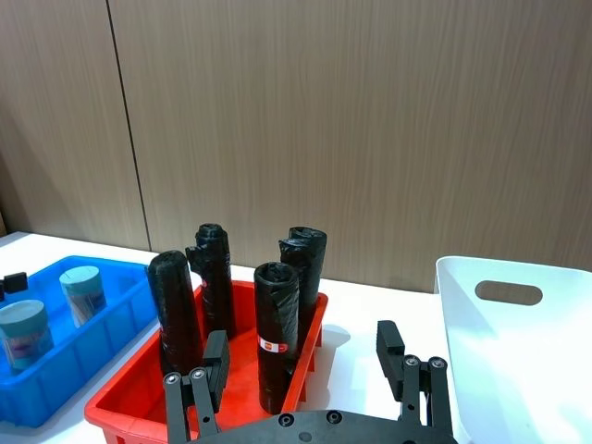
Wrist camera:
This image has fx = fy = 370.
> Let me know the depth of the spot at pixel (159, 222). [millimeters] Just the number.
722
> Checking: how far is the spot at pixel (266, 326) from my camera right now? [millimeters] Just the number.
343
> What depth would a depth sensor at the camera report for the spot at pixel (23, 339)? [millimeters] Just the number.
401
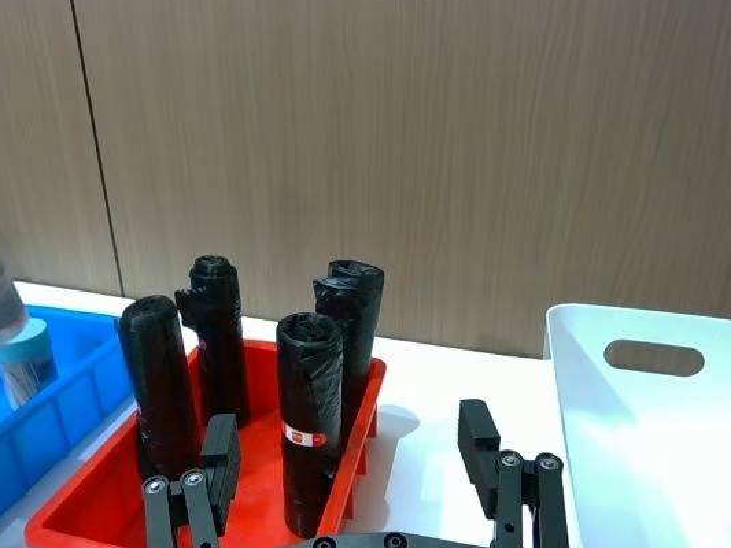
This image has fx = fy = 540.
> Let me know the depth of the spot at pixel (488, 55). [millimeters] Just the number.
511
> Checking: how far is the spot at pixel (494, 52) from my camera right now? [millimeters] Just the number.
509
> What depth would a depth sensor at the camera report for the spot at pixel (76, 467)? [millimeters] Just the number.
448
